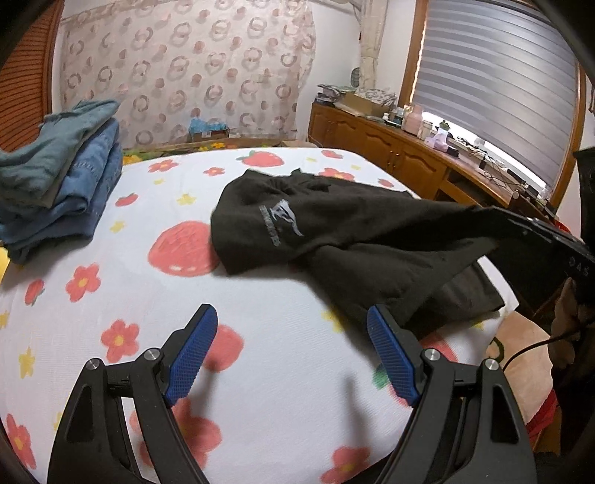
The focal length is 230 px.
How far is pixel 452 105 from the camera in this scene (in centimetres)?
117.4

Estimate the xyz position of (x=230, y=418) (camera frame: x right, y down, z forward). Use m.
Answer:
(-0.034, 0.094, 0.101)

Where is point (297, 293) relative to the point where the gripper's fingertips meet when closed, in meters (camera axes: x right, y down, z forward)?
(0.004, -0.001, 0.049)

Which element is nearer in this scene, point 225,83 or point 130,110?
point 130,110

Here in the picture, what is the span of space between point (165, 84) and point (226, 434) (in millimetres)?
2088

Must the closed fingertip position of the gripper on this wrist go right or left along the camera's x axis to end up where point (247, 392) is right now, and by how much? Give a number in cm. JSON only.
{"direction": "left", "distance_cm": 2.6}

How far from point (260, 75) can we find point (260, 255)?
6.795 feet

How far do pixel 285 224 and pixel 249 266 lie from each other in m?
0.046

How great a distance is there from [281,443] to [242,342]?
0.071 meters

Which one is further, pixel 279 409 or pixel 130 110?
pixel 130 110

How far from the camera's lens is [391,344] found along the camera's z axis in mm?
84

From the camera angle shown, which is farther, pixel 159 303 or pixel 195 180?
pixel 195 180

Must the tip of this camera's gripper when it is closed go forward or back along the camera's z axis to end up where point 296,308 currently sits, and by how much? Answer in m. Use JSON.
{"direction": "forward", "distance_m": 0.038}

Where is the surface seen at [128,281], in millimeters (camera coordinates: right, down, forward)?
(-136, 25, 155)

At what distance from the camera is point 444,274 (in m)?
0.137

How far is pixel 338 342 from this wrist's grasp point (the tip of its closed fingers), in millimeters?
48

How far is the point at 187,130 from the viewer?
1641mm

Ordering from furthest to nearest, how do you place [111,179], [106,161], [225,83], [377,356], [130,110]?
[225,83]
[130,110]
[111,179]
[106,161]
[377,356]

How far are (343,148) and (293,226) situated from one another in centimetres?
187.3

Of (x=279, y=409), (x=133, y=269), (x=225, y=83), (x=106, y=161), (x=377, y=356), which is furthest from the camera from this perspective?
(x=225, y=83)

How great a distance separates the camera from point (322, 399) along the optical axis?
4.64 inches

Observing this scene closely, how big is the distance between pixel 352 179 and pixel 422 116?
1.616 meters

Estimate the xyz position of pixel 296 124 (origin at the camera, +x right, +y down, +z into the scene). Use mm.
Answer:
(45, -1243, 2037)

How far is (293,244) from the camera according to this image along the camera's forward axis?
17.9cm

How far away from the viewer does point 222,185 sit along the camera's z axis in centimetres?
29.0

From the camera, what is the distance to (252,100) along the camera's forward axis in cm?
170.3

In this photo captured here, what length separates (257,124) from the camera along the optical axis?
187.5cm
